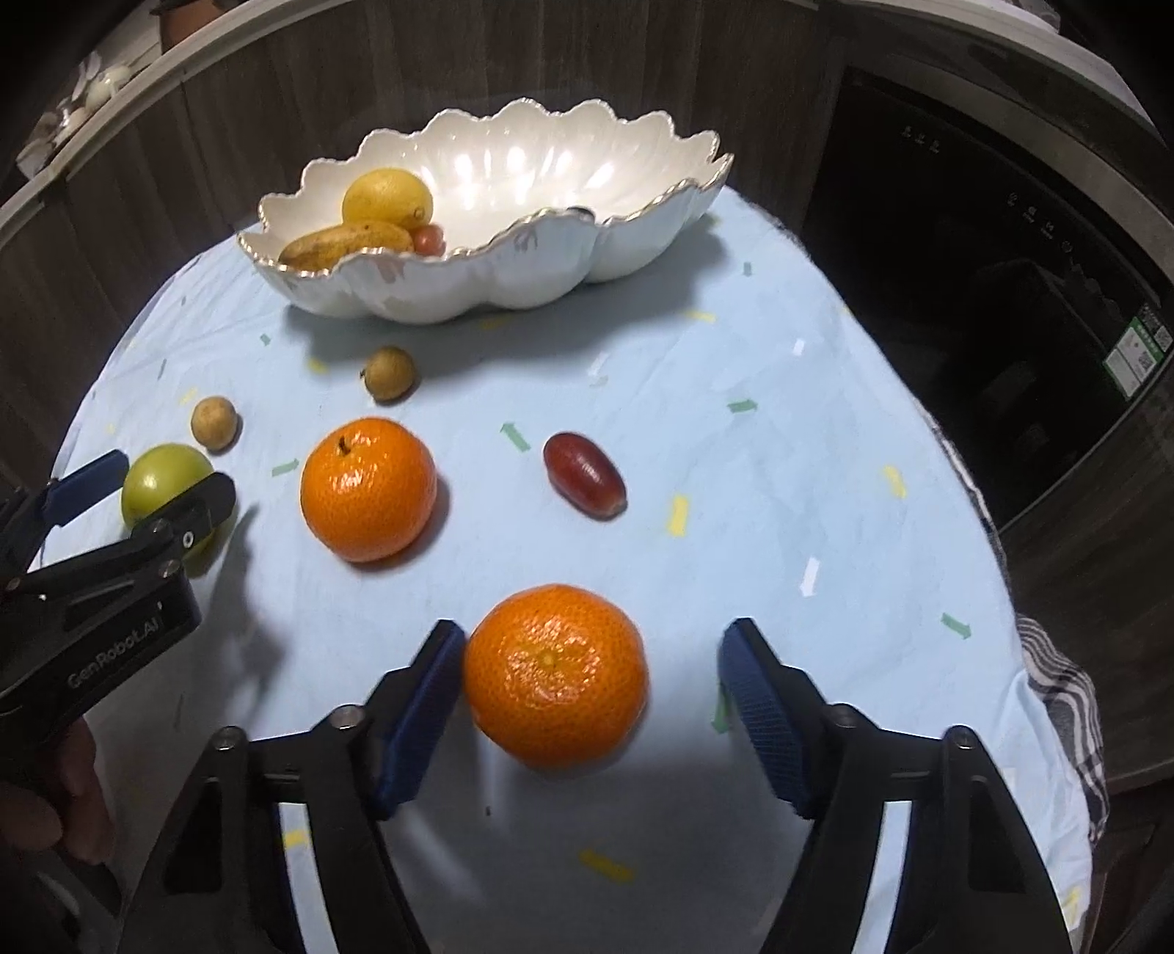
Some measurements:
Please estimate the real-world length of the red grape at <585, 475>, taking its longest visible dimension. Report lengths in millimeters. 34mm.
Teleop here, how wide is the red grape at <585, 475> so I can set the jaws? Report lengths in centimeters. 2.0cm.
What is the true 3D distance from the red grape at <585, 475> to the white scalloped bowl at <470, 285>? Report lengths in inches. 3.4in.
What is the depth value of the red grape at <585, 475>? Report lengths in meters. 0.142m.
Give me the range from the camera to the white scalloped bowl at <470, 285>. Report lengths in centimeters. 15.3cm.
